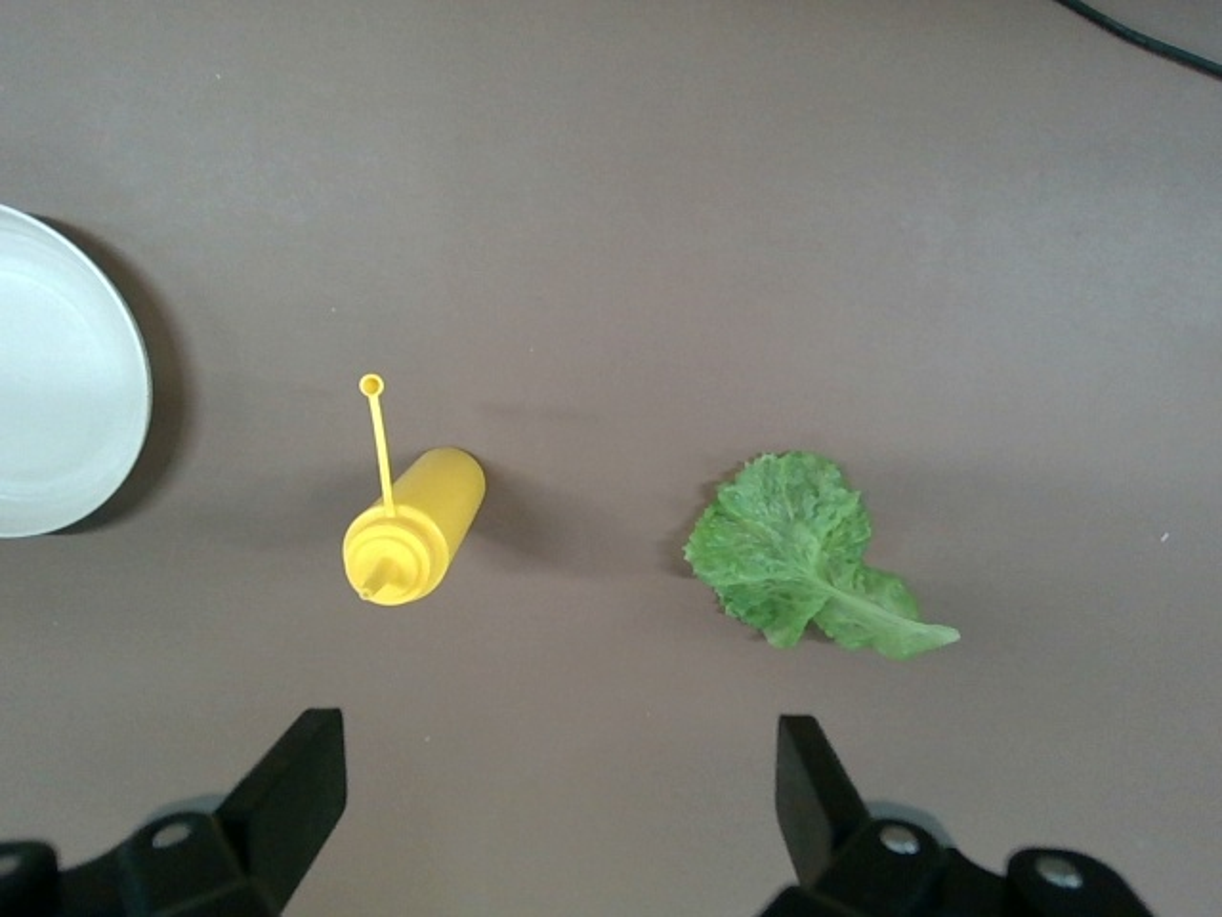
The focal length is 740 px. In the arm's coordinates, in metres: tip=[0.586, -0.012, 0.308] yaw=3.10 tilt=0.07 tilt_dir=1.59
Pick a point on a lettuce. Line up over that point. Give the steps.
Lettuce: pixel (802, 553)
Where the gripper would land: (591, 468)
Error right in the picture ≈ 0.129 m
Error up in the picture ≈ -0.051 m
Picture right, in the arm's axes = (cos(yaw), sin(yaw)) = (cos(3.10), sin(3.10)) = (-0.999, 0.042)
Picture up, in the arm's axes = (-sin(yaw), cos(yaw)) = (-0.042, -0.999)
Move = error right × picture right + error up × picture up = 0.129 × (-0.999, 0.042) + (-0.051) × (-0.042, -0.999) = (-0.127, 0.056) m
Target = tip + move = (0.586, -0.012) + (-0.127, 0.056) = (0.459, 0.044) m
Distance to move = √((-0.127)² + 0.056²) = 0.139 m
Lined up before the move (within 0.02 m)? 0.139 ≥ 0.02, so no
